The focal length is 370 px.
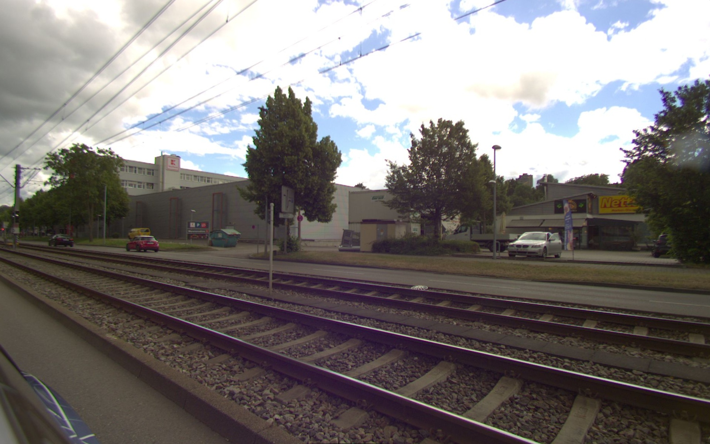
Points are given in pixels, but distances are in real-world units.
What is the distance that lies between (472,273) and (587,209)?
3003 centimetres

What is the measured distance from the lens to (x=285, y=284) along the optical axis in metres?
11.1

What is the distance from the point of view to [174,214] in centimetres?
6896

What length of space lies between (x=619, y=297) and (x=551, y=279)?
12.8ft

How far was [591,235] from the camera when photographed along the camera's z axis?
41369 millimetres

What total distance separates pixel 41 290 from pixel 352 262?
13.8 meters

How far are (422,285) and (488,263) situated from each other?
6872 millimetres

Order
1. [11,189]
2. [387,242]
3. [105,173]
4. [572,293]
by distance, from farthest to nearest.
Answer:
[105,173]
[11,189]
[387,242]
[572,293]

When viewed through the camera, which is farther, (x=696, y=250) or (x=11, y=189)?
(x=11, y=189)

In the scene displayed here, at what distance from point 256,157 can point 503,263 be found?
1696 centimetres

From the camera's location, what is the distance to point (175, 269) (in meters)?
16.4

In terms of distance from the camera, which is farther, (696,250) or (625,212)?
(625,212)

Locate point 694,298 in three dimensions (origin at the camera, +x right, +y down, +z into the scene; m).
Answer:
(9.07, 1.99, 9.70)

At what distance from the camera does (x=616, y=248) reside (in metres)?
36.5

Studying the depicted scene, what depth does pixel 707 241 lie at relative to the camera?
51.7ft

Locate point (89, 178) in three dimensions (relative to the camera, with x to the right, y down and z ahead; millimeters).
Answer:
(-38261, -6114, 54299)

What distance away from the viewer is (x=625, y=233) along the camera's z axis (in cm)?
3956

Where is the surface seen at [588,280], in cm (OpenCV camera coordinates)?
(834, 203, 1285)

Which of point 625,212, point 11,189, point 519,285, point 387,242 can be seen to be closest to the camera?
point 519,285

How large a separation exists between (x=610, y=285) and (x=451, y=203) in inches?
477

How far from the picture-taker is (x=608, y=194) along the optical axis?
40.6 meters

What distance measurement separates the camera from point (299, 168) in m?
24.6

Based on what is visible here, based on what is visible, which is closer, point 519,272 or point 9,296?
point 9,296
